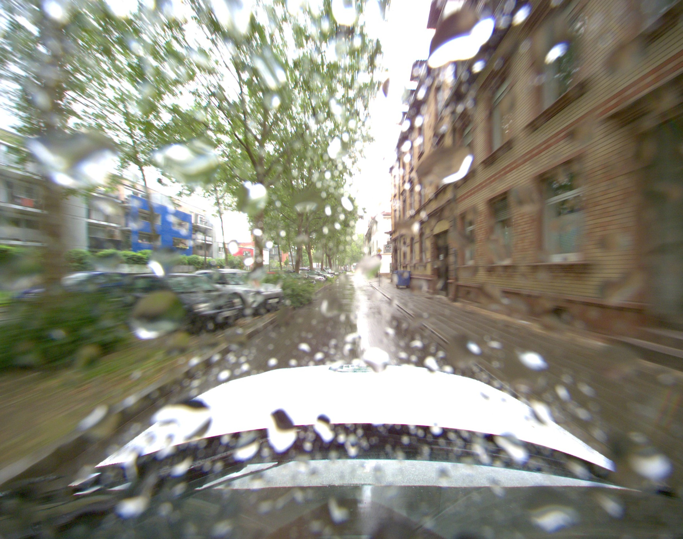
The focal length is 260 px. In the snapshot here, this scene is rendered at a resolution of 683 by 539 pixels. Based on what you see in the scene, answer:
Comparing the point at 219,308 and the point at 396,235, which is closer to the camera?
the point at 219,308

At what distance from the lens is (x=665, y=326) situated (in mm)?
3831

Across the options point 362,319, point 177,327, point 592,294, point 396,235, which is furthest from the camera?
point 396,235

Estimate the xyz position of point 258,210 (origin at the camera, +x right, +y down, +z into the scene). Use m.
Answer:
(-4.51, -2.95, 13.16)

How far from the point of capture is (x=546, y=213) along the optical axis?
6081 millimetres

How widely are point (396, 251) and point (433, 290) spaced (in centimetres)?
1229

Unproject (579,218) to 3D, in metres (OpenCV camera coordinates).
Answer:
(4.49, -0.94, 4.91)

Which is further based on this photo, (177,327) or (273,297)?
(273,297)

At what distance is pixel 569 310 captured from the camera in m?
5.21

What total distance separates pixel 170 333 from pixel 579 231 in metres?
9.12

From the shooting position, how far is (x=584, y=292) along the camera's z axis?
193 inches

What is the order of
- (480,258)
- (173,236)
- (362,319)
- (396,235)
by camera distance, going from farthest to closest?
(173,236), (396,235), (480,258), (362,319)

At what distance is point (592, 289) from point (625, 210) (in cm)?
144

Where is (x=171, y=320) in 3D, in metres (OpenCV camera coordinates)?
(-4.31, 1.28, 6.30)

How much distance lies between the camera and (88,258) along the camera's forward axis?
21865 mm

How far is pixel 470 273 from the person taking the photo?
372 inches

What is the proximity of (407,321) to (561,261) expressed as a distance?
12.6 ft

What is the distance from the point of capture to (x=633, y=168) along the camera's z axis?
4024 mm

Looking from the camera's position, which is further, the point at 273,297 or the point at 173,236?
the point at 173,236

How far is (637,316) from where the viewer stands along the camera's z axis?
3999 mm

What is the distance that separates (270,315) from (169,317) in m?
2.74

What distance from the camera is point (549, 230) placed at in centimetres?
606

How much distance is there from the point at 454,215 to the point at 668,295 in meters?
7.21
